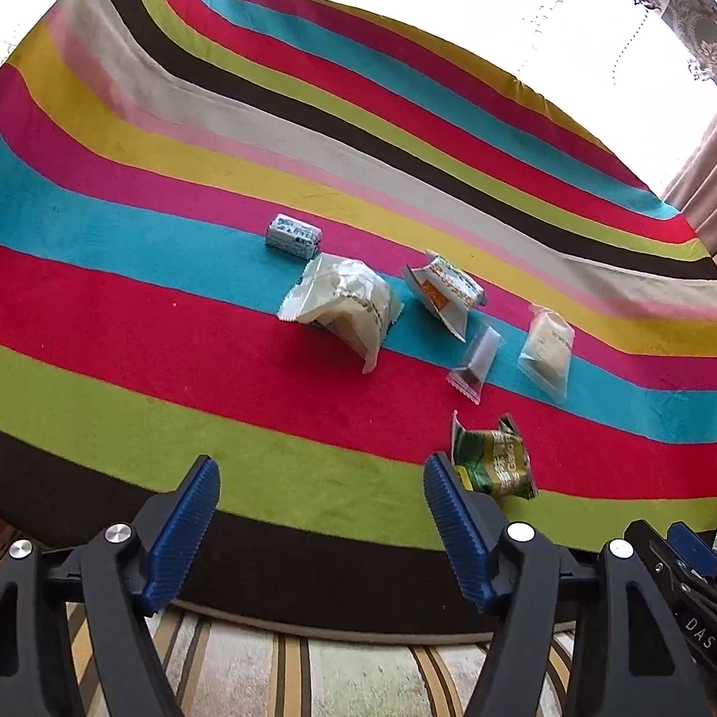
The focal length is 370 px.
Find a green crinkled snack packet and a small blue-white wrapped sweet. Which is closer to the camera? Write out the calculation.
Green crinkled snack packet: pixel (495, 460), depth ≈ 17.6 cm
Small blue-white wrapped sweet: pixel (293, 235), depth ≈ 22.2 cm
Comparison: 17.6 < 22.2
Answer: green crinkled snack packet
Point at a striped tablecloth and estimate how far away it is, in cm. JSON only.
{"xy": [89, 306], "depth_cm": 17.3}
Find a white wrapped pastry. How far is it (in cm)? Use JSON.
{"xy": [347, 306], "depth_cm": 18.4}
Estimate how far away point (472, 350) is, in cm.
22.5
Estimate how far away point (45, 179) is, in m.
0.189
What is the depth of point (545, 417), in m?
0.227
